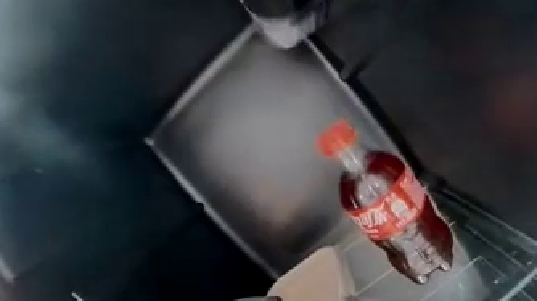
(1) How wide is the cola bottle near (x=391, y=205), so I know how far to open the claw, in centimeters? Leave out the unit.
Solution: 6.1
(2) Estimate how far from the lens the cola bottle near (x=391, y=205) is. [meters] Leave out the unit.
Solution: 0.178
